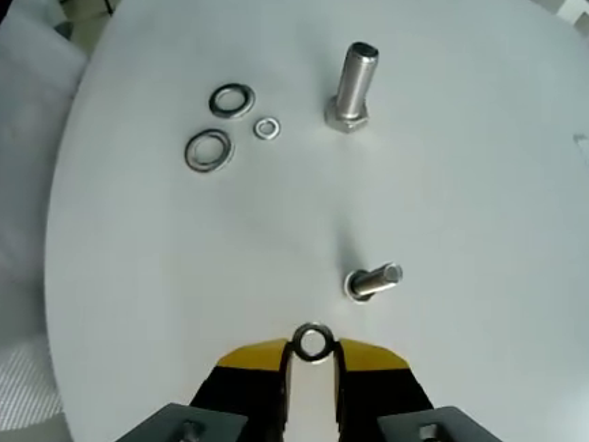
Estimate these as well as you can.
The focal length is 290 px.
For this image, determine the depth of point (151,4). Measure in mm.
roughly 267 millimetres
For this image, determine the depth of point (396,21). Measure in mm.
roughly 256 millimetres
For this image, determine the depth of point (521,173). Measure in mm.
roughly 199 millimetres
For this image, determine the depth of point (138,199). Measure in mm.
roughly 180 millimetres
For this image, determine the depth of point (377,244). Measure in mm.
roughly 175 millimetres
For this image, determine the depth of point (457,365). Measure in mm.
roughly 150 millimetres
